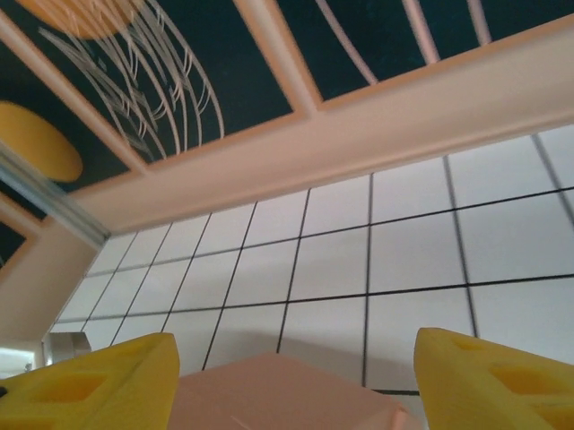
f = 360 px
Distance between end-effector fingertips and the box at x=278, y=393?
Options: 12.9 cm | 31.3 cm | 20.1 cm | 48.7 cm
20.1 cm

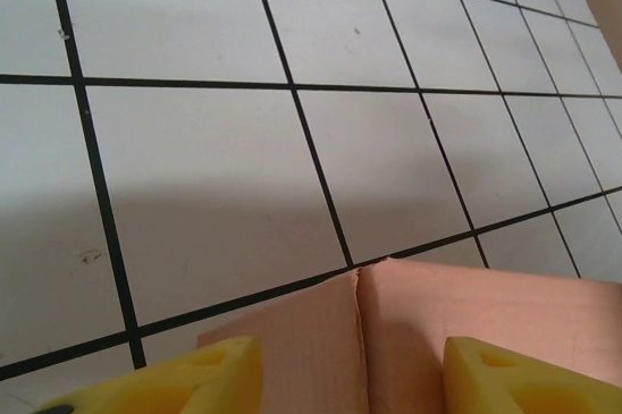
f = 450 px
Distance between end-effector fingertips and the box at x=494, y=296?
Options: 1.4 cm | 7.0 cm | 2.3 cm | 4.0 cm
4.0 cm

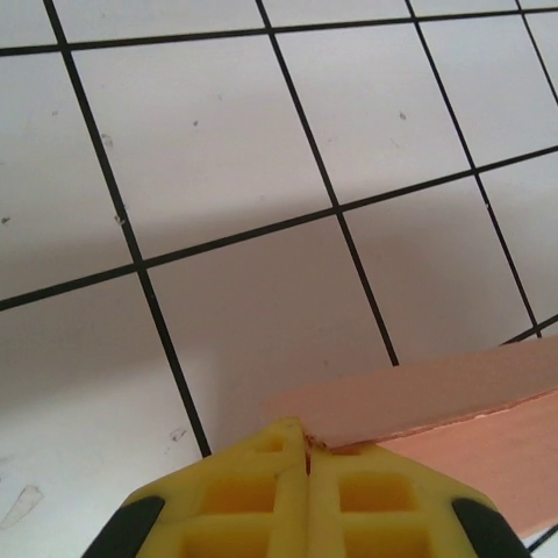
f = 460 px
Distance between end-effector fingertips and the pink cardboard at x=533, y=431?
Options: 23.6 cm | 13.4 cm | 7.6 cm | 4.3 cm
7.6 cm

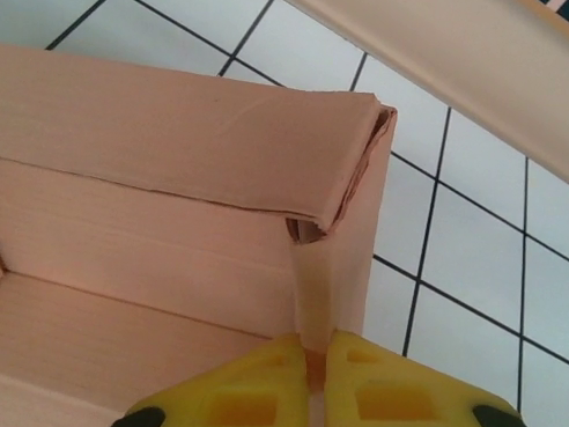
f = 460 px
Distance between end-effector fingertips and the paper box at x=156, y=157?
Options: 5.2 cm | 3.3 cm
5.2 cm

